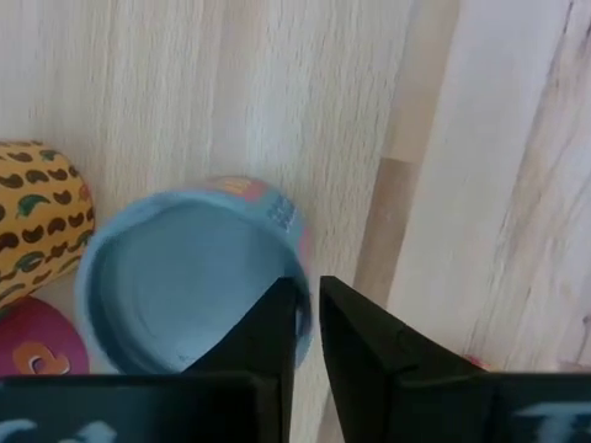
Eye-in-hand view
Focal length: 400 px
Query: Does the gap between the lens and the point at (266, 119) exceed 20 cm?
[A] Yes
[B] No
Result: B
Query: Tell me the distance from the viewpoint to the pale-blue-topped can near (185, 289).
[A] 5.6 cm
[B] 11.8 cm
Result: B
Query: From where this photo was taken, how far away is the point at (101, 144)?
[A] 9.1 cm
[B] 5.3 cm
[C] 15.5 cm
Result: C
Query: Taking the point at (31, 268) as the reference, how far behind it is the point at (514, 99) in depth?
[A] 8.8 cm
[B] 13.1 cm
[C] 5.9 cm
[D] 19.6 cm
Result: C
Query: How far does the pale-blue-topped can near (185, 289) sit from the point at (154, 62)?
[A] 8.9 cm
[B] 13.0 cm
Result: A
